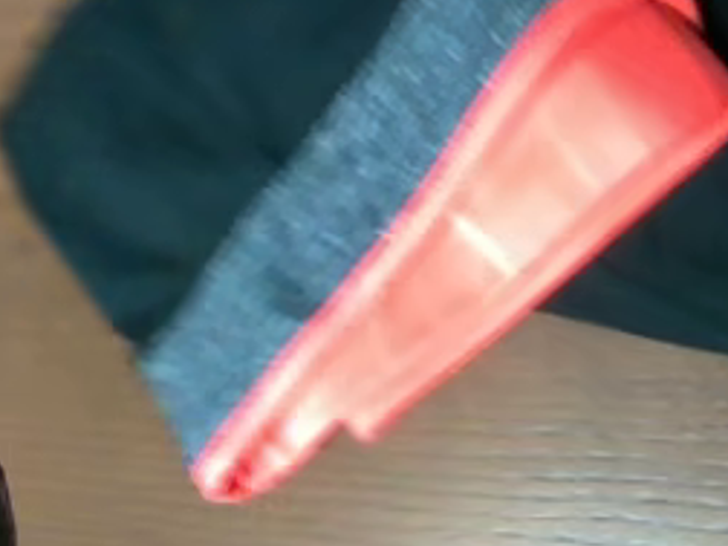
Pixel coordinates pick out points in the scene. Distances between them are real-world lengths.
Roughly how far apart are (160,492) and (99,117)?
4.76 inches

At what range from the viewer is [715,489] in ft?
0.748

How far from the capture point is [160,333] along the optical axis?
0.288 metres

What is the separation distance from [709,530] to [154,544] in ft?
0.575

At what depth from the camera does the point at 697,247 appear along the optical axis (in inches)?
9.15

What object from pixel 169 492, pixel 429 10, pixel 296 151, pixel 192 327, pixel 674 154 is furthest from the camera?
pixel 169 492

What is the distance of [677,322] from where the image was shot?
0.769ft

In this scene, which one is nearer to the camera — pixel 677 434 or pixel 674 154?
pixel 674 154

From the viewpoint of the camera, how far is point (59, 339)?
344 millimetres

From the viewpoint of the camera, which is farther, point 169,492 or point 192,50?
point 169,492

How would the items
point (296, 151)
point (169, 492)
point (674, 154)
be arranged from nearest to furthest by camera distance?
point (674, 154), point (296, 151), point (169, 492)

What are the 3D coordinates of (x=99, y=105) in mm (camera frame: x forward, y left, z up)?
(301, 81, 53)

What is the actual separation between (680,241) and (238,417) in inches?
5.01

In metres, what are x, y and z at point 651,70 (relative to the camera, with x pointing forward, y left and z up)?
(0.202, -0.065, 0.045)

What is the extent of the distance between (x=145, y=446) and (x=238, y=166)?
0.106m

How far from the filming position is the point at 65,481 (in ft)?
1.105

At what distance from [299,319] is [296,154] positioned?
4.4cm

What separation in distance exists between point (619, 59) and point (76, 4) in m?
0.195

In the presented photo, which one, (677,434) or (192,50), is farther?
(192,50)

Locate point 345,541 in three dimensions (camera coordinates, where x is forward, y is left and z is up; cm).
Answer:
(28.0, 0.4, -7.7)

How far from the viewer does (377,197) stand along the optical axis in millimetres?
236

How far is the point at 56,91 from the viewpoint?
313mm

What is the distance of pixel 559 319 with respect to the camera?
0.825ft
